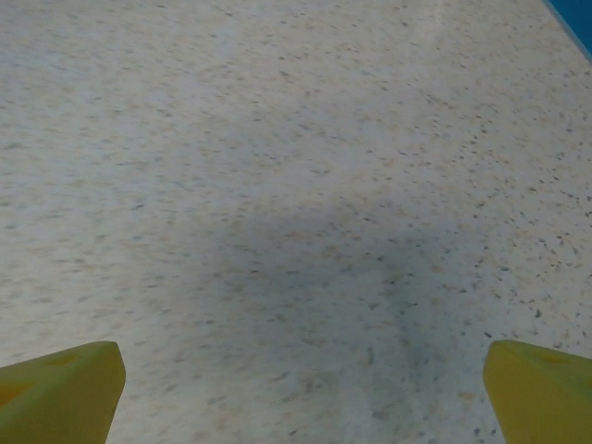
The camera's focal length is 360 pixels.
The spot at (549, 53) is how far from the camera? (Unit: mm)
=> 256 mm.
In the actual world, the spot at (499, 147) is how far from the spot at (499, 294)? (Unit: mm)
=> 95 mm.
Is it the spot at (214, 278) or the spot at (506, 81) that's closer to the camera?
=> The spot at (214, 278).
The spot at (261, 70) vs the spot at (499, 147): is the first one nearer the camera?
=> No.
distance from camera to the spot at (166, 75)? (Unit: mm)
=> 257 mm.
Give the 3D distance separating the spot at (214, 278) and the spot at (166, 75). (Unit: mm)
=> 158 mm.
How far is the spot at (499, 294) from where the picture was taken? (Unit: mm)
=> 182 mm.
